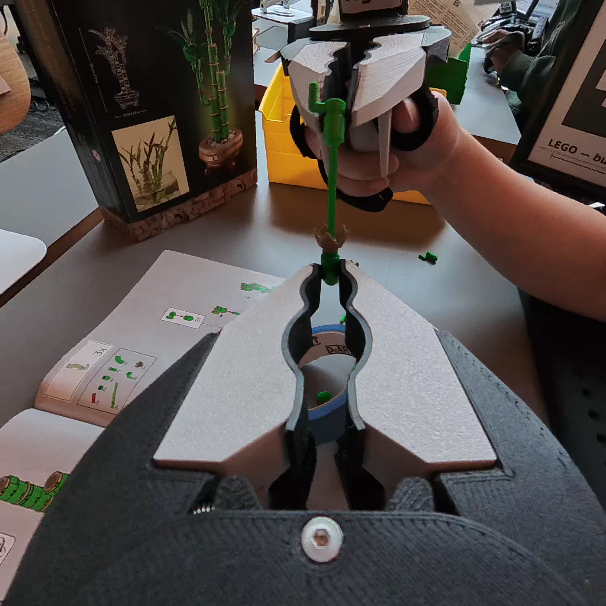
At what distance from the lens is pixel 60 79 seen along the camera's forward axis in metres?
0.30

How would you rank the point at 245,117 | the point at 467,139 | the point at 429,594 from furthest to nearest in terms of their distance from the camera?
the point at 245,117 > the point at 467,139 > the point at 429,594

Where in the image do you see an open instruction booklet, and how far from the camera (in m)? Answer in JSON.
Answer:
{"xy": [119, 353], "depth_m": 0.304}

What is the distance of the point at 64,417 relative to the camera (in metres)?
0.27

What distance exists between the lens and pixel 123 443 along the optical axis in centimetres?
7.2

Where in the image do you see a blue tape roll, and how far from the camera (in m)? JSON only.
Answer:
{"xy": [328, 335], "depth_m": 0.291}

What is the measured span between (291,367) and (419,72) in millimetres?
145

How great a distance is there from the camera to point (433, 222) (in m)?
0.48

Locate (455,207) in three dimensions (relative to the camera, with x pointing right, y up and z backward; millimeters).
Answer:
(134, 83, -288)

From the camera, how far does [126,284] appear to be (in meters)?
0.36

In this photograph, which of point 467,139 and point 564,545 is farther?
point 467,139

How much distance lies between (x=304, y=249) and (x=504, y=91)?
2.861ft

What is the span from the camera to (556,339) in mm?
330

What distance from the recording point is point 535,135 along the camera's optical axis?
54.5 centimetres

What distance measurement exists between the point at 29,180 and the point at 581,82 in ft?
2.50

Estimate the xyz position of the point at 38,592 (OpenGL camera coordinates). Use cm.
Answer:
(-3.6, -4.0, -5.3)

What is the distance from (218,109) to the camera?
391 mm

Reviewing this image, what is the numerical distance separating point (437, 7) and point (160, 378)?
792mm

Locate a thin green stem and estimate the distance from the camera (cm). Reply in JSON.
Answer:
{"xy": [333, 173], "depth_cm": 13.2}
